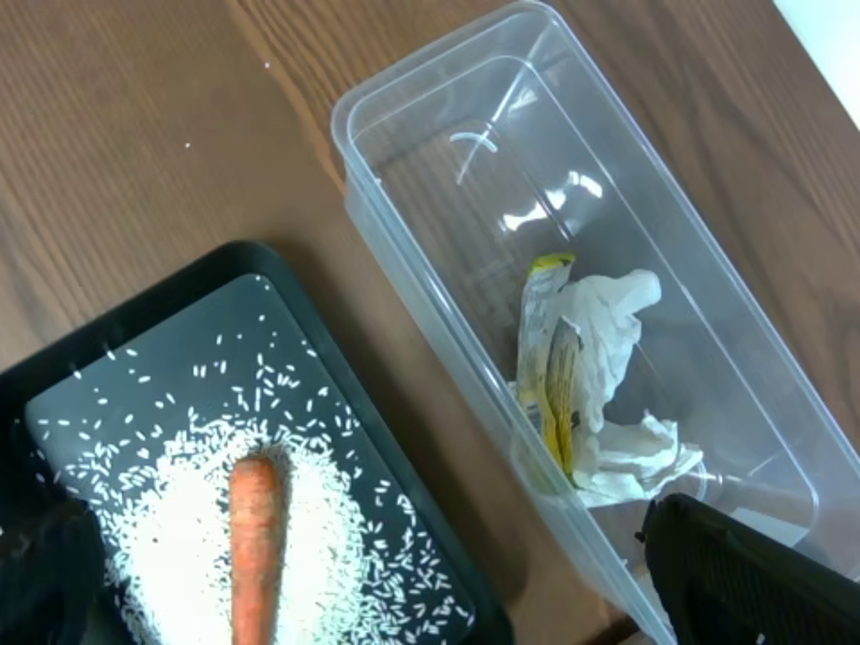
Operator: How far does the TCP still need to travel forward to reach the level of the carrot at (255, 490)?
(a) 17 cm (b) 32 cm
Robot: a
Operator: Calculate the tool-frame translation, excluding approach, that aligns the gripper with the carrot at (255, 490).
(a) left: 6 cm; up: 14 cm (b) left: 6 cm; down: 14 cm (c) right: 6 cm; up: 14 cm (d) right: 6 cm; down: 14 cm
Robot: b
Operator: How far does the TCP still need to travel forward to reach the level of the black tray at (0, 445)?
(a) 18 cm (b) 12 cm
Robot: a
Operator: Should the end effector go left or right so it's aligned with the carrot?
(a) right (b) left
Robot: b
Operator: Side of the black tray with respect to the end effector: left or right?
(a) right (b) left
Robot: b
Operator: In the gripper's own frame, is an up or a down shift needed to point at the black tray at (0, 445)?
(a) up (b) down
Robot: b
